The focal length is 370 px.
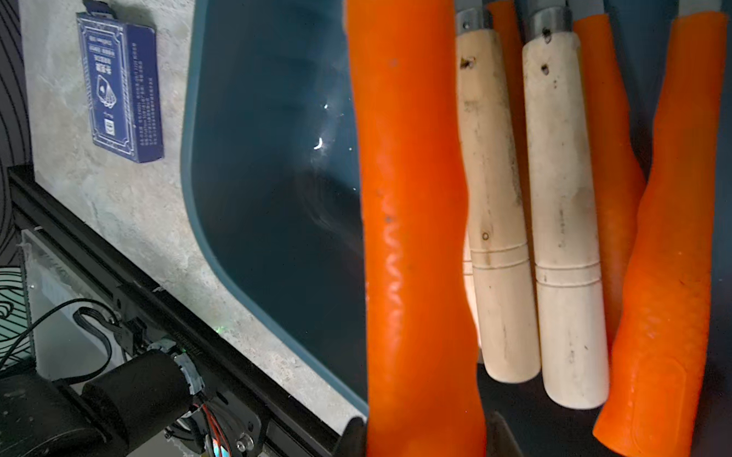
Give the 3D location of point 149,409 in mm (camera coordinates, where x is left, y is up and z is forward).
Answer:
(167, -134, 323)

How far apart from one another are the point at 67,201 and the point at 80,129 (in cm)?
8.8

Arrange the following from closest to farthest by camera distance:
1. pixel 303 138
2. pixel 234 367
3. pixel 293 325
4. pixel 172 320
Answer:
pixel 293 325 < pixel 303 138 < pixel 234 367 < pixel 172 320

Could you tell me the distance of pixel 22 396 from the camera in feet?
0.920

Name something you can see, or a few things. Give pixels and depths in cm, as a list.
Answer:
- blue card box (121, 81): 28.8 cm
- sickle (415, 241): 7.4 cm

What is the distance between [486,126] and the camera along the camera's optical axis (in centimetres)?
13.4

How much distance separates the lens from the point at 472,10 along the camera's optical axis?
139 millimetres

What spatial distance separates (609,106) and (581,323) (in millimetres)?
76

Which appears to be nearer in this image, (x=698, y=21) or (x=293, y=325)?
(x=698, y=21)

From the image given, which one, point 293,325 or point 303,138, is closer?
point 293,325

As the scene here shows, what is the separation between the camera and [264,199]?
0.725 ft

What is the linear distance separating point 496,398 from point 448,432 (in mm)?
113

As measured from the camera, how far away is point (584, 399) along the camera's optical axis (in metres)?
0.127

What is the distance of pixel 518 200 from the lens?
13.6 cm

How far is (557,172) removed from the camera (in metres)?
0.124

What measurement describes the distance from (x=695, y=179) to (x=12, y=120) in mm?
594

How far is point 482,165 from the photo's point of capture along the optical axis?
0.446 ft

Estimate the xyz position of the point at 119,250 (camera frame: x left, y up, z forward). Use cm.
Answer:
(23.1, -1.9, 39.4)
